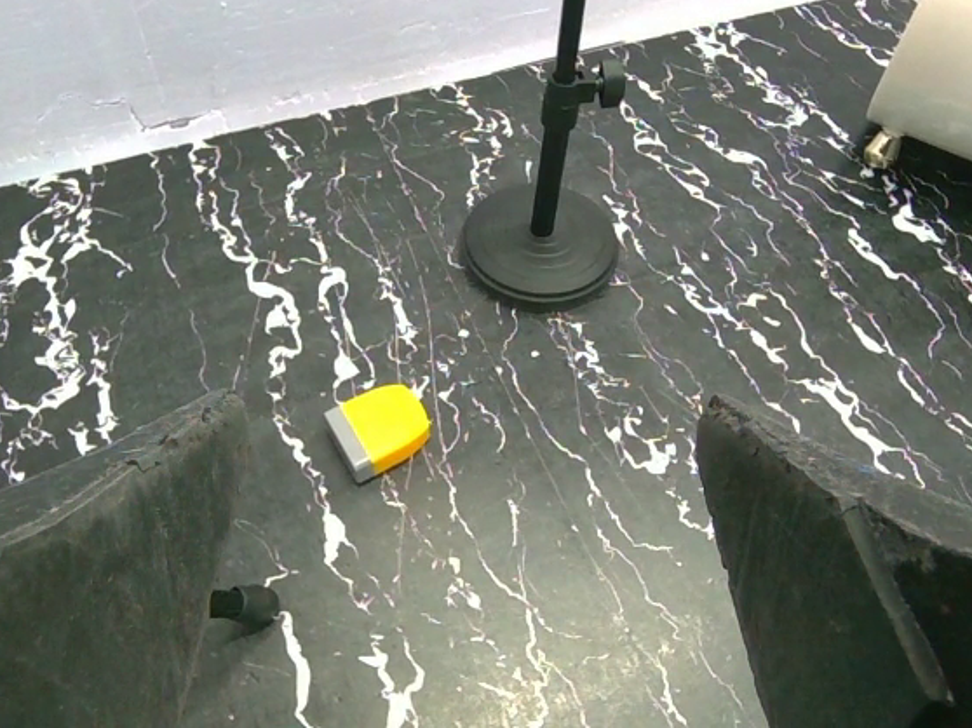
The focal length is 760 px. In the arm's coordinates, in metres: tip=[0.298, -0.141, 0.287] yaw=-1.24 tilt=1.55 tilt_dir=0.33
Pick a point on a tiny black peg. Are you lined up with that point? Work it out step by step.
Tiny black peg: pixel (248, 601)
Spot straight below the gripper: (448, 703)
Error right in the picture ≈ -0.098 m
Error up in the picture ≈ 0.040 m
Picture right, in the arm's axes = (cos(yaw), sin(yaw)) = (cos(-1.24), sin(-1.24)) = (0.325, -0.946)
Picture up, in the arm's axes = (-sin(yaw), cos(yaw)) = (0.946, 0.325)
Move = error right · picture right + error up · picture up = -0.098 · (0.325, -0.946) + 0.040 · (0.946, 0.325) = (0.006, 0.106) m
New position = tip + move = (0.298, -0.141) + (0.006, 0.106) = (0.304, -0.035) m
Length of the move = √(0.006² + 0.106²) = 0.106 m
Lined up (within 0.02 m)? 0.106 ≥ 0.02, so no
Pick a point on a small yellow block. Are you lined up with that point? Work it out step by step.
Small yellow block: pixel (380, 429)
Spot straight below the gripper: (448, 703)
Error right in the picture ≈ -0.042 m
Error up in the picture ≈ 0.138 m
Picture right, in the arm's axes = (cos(yaw), sin(yaw)) = (cos(-1.24), sin(-1.24)) = (0.325, -0.946)
Picture up, in the arm's axes = (-sin(yaw), cos(yaw)) = (0.946, 0.325)
Move = error right · picture right + error up · picture up = -0.042 · (0.325, -0.946) + 0.138 · (0.946, 0.325) = (0.117, 0.085) m
New position = tip + move = (0.298, -0.141) + (0.117, 0.085) = (0.415, -0.056) m
Length of the move = √(0.117² + 0.085²) = 0.145 m
Lined up (within 0.02 m)? 0.145 ≥ 0.02, so no
